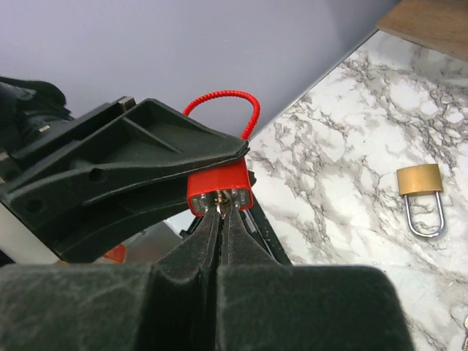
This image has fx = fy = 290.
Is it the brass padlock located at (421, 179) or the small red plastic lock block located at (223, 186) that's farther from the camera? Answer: The brass padlock.
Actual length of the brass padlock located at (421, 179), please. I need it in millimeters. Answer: Approximately 110 millimeters.
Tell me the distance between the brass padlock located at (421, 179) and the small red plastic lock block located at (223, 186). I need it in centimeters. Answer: Approximately 40.5 centimeters.
